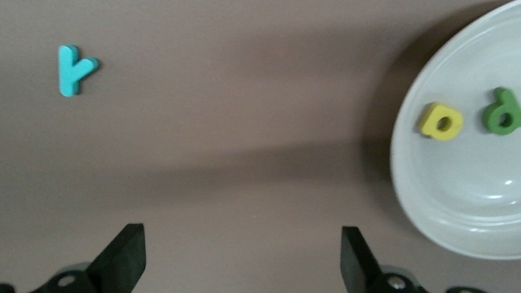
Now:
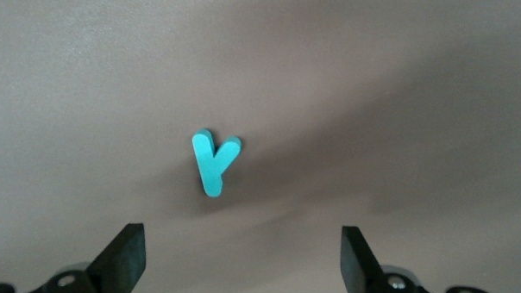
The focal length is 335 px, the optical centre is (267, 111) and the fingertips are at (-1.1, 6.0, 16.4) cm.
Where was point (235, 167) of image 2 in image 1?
[88, 81]
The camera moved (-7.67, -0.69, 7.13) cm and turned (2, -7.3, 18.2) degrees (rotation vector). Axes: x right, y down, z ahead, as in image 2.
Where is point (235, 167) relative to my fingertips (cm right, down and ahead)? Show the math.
In image 1: (88, 81)
Lens distortion: small
Corrected for the turn = (88, 81) rotated by (-2, 7.3, -18.2) degrees = (140, 142)
Parallax in x = 140 − 235 = -95 px
Pixels from centre = 140 − 267 = -127 px
Depth = (focal length × move right − pixels from centre × move ahead) ÷ parallax = (335 × (-7.67) − (-127) × 7.13) ÷ (-95) = (-2569.45 − (-905.51)) ÷ (-95) = -1663.94 ÷ (-95) = 17.5 cm
Right of the camera = (x − centre x) × depth ÷ focal length = (235 − 267) × 17.5 ÷ 335 = -1.7 cm
Down from the camera = (y − centre y) × depth ÷ focal length = (167 − 111) × 17.5 ÷ 335 = 2.9 cm
From the fingertips = (right, down, depth) − fingertips = (-1.7, 2.9, 17.5) − (-1.1, 6.0, 16.4) = (-0.6, -3.1, 1.1) cm
Between the fingers? no
